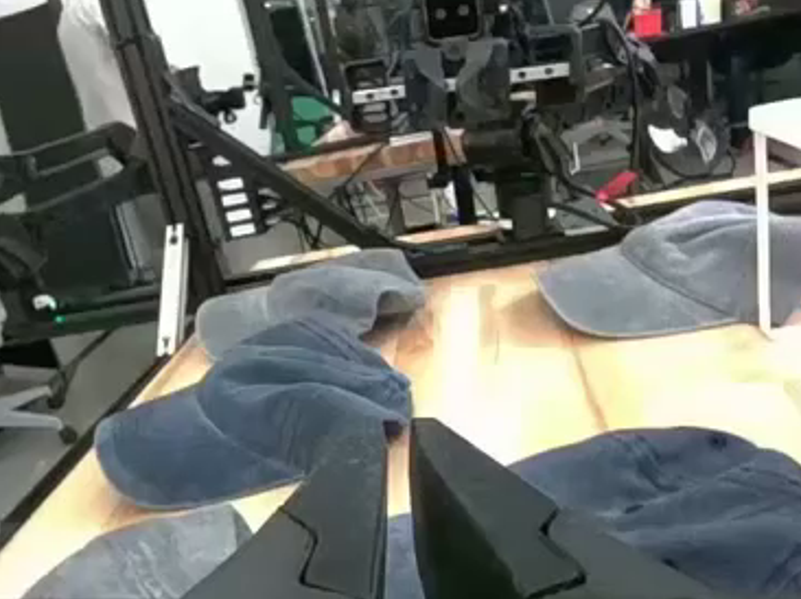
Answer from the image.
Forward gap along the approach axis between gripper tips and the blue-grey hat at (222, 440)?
~31.5 cm
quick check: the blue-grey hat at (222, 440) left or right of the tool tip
Left
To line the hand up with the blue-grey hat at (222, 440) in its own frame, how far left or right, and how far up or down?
Left 9.0 cm and down 17.1 cm
